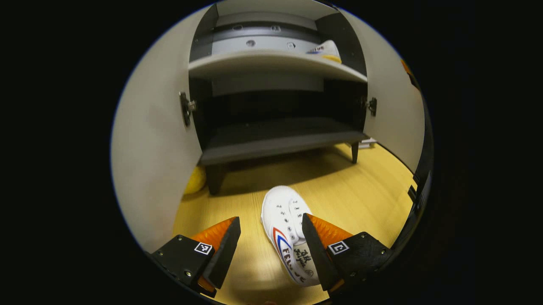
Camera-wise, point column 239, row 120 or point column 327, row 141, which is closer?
The closer one is point column 327, row 141.
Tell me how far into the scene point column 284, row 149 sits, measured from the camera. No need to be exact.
About 28 centimeters from the camera.
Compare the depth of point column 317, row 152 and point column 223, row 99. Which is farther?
Point column 317, row 152, I'd say.
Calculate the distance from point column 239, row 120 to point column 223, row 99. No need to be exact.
Estimated: 11 centimeters.
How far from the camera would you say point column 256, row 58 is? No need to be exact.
Approximately 20 centimeters.
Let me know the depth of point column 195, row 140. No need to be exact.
Roughly 24 centimeters.
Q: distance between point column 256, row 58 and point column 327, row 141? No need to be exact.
About 26 centimeters, straight-line.
